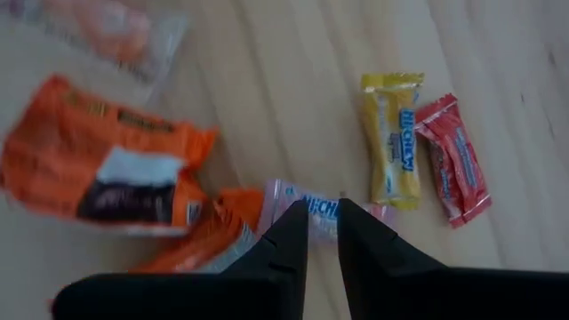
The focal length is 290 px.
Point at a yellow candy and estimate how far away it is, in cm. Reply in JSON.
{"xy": [389, 89], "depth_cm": 12.1}
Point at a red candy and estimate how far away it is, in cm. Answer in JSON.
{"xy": [460, 185], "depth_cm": 13.5}
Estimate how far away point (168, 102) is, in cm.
11.9
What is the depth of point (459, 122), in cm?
13.4
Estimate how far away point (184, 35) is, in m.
0.121
